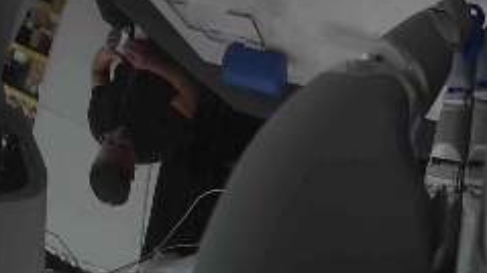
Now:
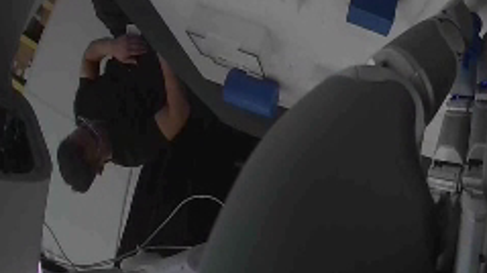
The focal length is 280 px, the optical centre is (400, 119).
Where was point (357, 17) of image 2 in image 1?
out of view
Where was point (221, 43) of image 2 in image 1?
[207, 8]
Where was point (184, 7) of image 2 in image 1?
out of view
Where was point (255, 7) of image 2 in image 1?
out of view
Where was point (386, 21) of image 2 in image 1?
out of view
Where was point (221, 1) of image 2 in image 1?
out of view
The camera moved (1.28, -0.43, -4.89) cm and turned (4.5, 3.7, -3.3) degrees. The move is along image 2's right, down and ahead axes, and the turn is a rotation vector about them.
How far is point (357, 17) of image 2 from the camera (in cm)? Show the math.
In image 1: out of view, so can't triangulate
Depth ≈ 12.5 cm
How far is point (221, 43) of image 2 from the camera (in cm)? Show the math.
In image 1: (207, 8)
Lens distortion: too large to triangulate
Depth ≈ 19.9 cm
